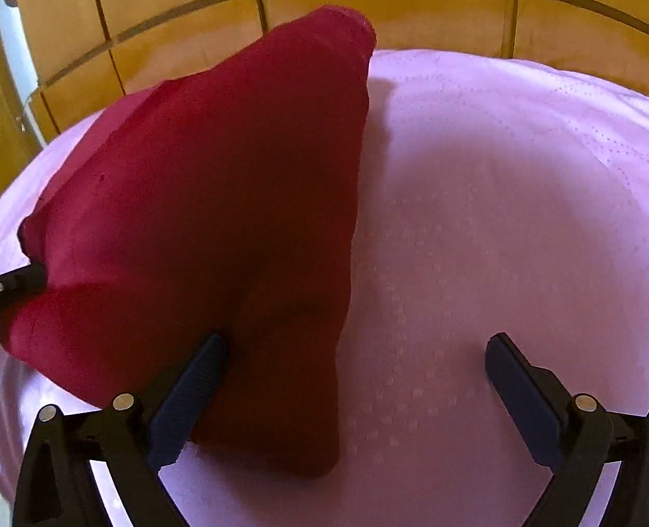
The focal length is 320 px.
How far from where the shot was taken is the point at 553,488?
0.125 ft

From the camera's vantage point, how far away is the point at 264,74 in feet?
0.468

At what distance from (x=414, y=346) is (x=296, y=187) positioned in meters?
0.078

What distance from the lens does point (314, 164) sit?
13.4 cm

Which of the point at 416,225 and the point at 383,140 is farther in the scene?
the point at 383,140

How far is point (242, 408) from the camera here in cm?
10.0

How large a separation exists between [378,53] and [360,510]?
17.50 inches

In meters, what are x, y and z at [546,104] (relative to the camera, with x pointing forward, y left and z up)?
(0.230, -0.214, 0.155)

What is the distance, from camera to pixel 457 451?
3.44 inches

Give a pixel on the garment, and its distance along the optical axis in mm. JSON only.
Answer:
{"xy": [211, 214], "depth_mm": 114}

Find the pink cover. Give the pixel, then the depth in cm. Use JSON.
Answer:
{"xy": [539, 239], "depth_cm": 13.7}

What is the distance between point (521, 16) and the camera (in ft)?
0.992

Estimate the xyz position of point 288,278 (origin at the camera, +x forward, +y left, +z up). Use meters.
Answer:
(0.117, 0.013, -0.006)

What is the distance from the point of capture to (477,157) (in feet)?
0.605

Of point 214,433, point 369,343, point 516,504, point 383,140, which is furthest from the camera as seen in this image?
point 383,140

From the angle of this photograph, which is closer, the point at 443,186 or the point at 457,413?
the point at 457,413

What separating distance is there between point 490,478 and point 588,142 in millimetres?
263

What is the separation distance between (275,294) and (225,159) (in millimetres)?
57

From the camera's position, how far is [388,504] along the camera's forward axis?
0.262 ft
